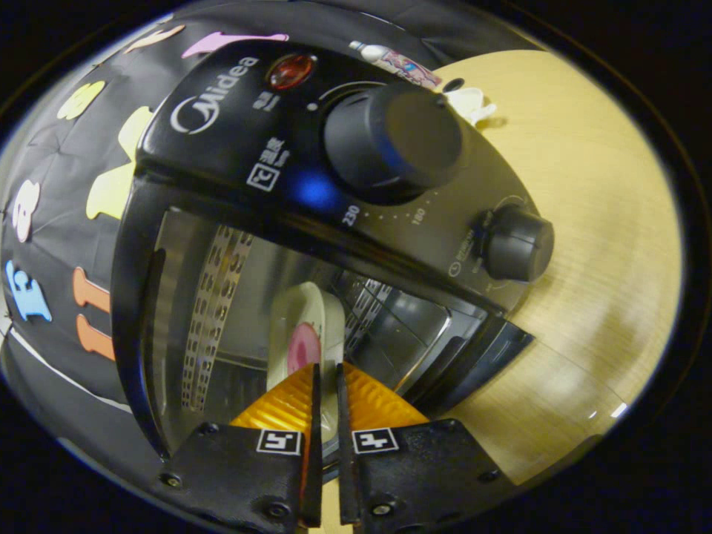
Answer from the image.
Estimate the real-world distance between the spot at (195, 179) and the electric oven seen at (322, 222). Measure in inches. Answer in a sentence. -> Measured point to point, the spot at (195, 179) and the electric oven seen at (322, 222) are 1.4 inches apart.
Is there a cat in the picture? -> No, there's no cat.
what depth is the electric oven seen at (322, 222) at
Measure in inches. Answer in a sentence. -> The camera depth at the electric oven seen at (322, 222) is 2.5 inches.
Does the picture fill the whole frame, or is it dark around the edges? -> The corners are black, with the scene showing inside a rounded fisheye view.
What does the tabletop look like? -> It is a light, yellowish surface with a wood-like grain.
